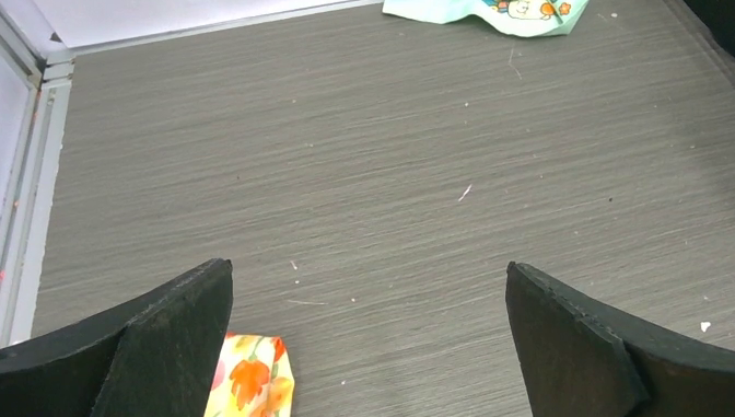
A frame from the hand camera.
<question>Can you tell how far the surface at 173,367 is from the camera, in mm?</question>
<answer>About 106 millimetres.</answer>
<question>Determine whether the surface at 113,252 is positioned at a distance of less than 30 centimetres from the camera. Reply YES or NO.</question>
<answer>NO.</answer>
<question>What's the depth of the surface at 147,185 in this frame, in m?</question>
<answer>About 0.508 metres.</answer>
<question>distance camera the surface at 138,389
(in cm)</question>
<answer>About 9.1 centimetres.</answer>
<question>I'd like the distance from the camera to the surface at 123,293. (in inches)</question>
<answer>About 17.4 inches.</answer>
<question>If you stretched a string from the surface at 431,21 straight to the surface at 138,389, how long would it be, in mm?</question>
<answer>About 617 millimetres.</answer>
